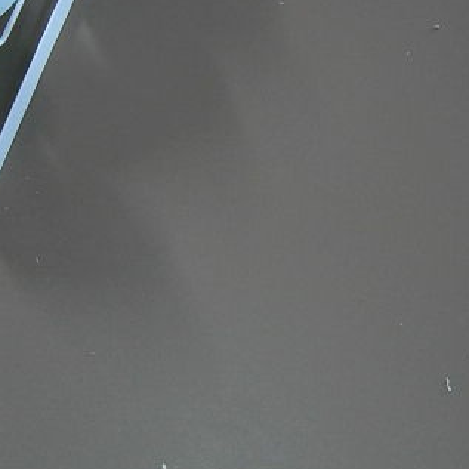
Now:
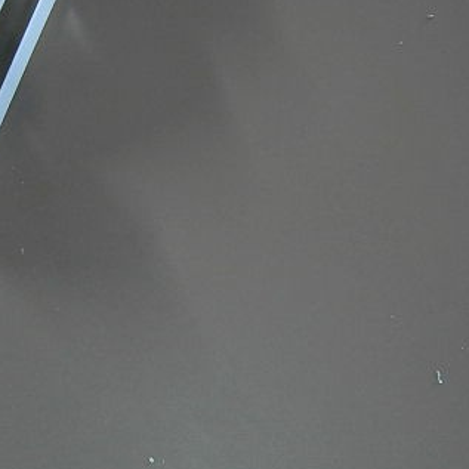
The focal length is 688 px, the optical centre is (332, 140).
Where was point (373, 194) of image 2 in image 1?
[381, 203]
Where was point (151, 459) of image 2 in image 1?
[164, 466]
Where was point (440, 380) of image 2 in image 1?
[448, 388]
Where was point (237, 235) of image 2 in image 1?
[247, 244]
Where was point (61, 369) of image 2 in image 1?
[74, 376]
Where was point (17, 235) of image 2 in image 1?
[30, 245]
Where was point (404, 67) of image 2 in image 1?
[411, 77]
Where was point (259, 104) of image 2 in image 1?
[268, 114]
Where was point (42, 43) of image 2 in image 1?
[54, 56]
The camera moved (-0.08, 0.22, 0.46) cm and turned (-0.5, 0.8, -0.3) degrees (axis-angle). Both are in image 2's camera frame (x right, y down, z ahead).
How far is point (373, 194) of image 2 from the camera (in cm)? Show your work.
In image 1: (381, 203)
Lens distortion: small
Corrected for the turn = (381, 203) rotated by (0.5, -0.8, 0.3) degrees = (371, 197)
Disparity in y = 197 - 194 = 3 px, too small to triangulate
Estimated depth ≈ 39.5 cm
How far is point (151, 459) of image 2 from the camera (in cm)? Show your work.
In image 1: (164, 466)
Lens distortion: small
Corrected for the turn = (164, 466) rotated by (0.5, -0.8, 0.3) degrees = (153, 459)
Disparity in x = 153 - 151 = 2 px, too small to triangulate
Estimated depth ≈ 42.8 cm
